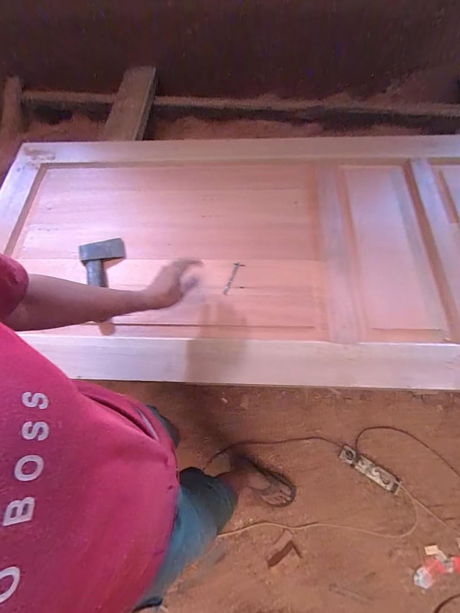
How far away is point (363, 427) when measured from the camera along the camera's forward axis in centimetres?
140.4

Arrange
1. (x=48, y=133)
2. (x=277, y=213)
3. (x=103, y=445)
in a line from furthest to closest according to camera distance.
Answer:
(x=48, y=133), (x=277, y=213), (x=103, y=445)

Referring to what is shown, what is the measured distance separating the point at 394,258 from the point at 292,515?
1142 mm

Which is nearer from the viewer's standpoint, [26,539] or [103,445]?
[26,539]

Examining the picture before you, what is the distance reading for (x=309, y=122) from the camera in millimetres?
1447

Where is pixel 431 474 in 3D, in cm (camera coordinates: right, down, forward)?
(92.0, 76.7, 130.7)

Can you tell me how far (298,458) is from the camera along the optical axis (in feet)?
4.350

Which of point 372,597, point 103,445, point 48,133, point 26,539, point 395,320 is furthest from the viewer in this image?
point 48,133

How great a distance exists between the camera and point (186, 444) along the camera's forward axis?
1.361m

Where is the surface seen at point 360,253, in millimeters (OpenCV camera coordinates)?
(373, -151, 817)

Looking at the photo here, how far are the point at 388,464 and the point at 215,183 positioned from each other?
1.468 m

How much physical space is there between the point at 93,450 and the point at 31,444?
0.242 ft

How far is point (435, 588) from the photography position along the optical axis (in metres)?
1.171

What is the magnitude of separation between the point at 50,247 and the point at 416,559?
183.7cm

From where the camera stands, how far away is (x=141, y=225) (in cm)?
89.8

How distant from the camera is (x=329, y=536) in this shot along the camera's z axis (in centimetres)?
122.1

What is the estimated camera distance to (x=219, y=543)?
3.932ft

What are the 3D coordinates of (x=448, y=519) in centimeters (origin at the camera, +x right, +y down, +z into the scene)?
(94.2, 92.0, 123.2)

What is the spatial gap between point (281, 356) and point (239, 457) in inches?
33.57

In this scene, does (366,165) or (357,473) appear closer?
(366,165)

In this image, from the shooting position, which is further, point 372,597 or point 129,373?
point 372,597

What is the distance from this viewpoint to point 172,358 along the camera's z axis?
0.693 metres

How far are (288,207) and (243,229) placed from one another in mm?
159
